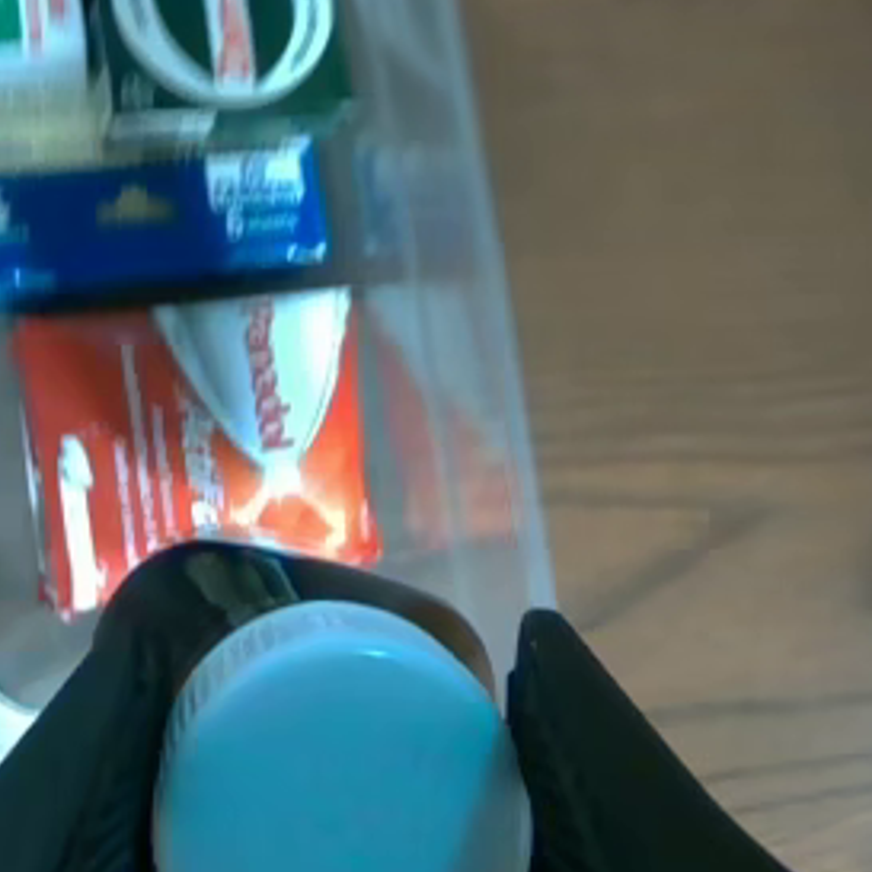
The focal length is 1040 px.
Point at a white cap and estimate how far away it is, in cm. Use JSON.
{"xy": [340, 774], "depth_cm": 7.5}
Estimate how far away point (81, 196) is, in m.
0.261
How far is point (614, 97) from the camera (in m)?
0.348
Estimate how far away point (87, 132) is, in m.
0.265
